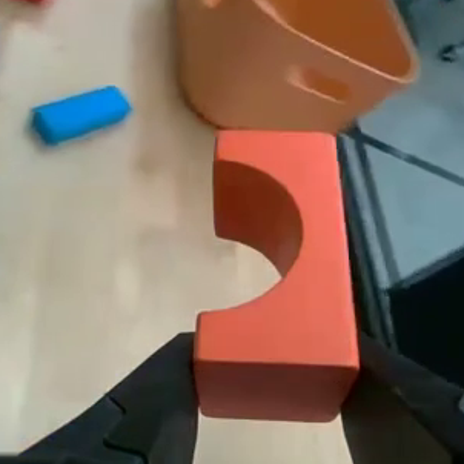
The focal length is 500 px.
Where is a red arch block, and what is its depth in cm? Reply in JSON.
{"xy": [277, 343], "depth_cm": 8.9}
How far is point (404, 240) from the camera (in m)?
2.03
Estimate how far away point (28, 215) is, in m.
0.31
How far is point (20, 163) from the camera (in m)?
0.33
